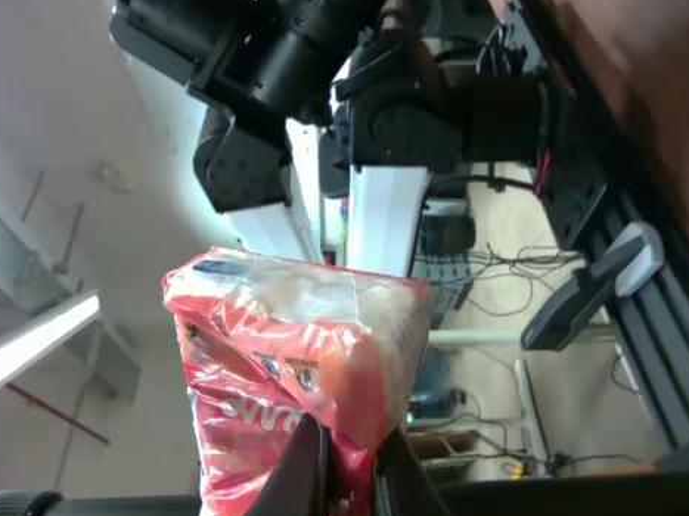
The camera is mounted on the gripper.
How far does the camera sit from the surface at (99, 33)? [cm]
Answer: 243.5 cm.
For the surface at (275, 360) and the surface at (556, 146), which is farther from the camera?
Answer: The surface at (556, 146).
What is the distance between the surface at (58, 25) and the surface at (512, 77), measured point to point? [cm]
Answer: 278.1 cm.
From where the camera is, is the surface at (3, 310) the more distant one compared to the surface at (58, 25)?
Answer: Yes.
